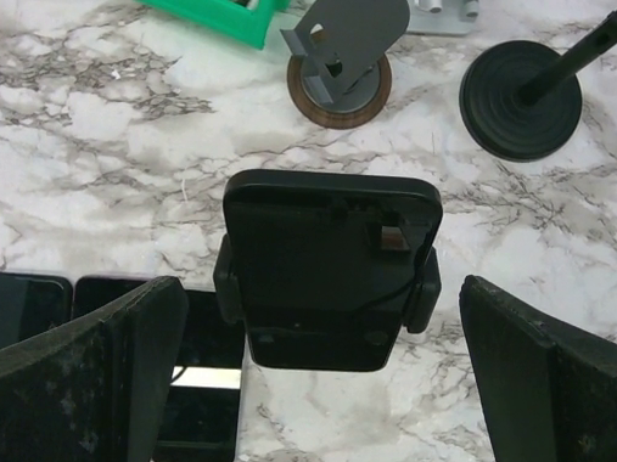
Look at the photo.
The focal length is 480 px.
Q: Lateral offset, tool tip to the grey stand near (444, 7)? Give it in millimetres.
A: Right by 105 millimetres
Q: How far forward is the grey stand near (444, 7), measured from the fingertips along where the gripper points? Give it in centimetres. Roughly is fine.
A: 35 centimetres
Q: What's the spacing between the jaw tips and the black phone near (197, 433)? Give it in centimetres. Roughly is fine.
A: 30 centimetres
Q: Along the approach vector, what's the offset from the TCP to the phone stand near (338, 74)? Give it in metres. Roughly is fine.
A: 0.24 metres
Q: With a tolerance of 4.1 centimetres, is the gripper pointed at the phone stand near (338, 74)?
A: No
